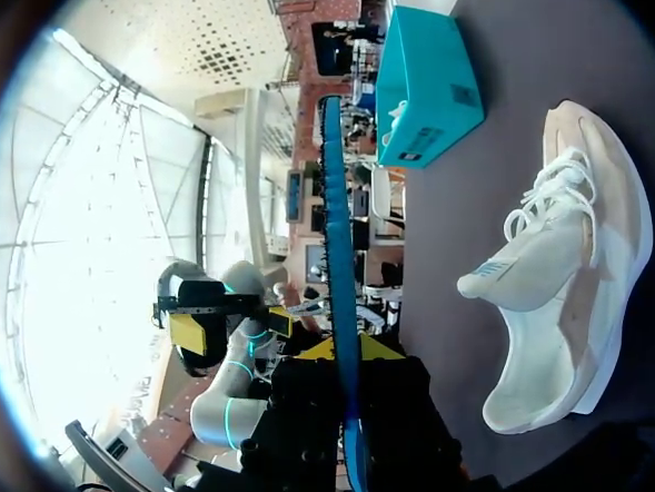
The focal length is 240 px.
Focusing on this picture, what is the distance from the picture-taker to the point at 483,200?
0.328m

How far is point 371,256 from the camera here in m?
2.562

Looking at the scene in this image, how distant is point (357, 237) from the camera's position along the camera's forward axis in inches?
100.79

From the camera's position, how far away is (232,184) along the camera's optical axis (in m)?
7.533

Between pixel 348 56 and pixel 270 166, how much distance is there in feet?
13.939

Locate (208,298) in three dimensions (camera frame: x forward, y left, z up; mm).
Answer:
(244, 140, -60)

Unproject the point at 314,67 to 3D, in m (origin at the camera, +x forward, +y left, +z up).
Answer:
(4.931, 0.493, 4.760)

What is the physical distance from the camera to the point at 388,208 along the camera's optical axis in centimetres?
172.2

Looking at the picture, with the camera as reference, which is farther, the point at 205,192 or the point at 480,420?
the point at 205,192

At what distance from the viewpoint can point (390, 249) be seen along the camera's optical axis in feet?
8.254

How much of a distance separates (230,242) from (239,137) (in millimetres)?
3539

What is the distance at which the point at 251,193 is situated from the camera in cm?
723.6

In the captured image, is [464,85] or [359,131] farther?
[359,131]

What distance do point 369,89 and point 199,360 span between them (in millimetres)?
4955

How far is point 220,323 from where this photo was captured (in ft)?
0.807

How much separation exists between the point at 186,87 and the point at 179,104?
75.4 cm

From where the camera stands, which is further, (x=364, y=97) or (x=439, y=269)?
(x=364, y=97)

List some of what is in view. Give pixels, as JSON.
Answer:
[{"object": "laced shoe", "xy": [556, 276]}, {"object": "insole", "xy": [335, 232]}]
